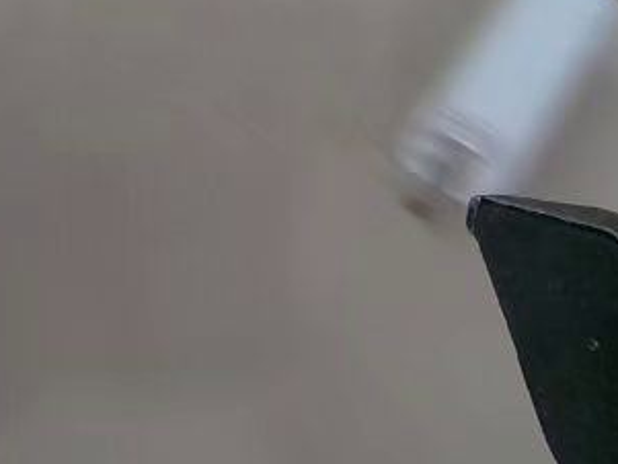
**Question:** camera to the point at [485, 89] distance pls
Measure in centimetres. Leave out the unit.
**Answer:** 18.7

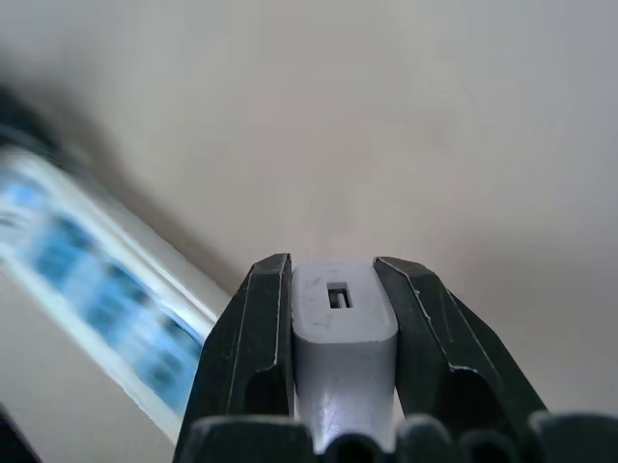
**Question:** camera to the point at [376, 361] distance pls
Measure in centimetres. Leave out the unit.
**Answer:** 7.5

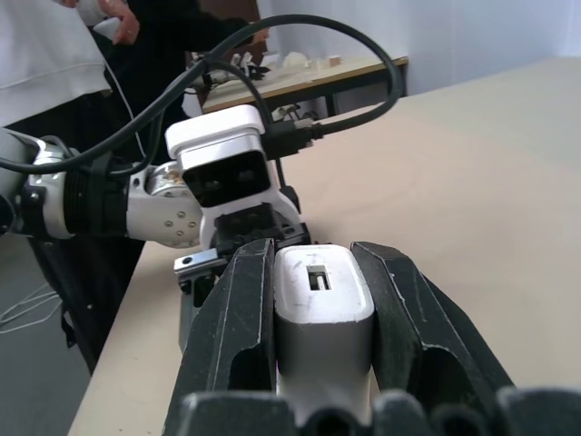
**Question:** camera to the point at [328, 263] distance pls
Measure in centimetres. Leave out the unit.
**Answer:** 8.9

